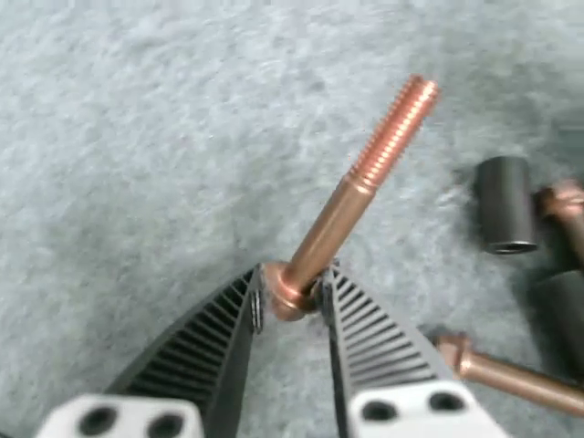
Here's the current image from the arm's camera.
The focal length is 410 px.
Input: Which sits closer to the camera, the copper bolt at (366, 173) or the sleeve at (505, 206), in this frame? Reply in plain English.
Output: Comparing how far the copper bolt at (366, 173) and the sleeve at (505, 206) are from the camera, the nearer is the copper bolt.
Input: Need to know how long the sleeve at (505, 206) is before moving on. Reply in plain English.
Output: The maximum extent of the sleeve at (505, 206) is roughly 3.6cm.
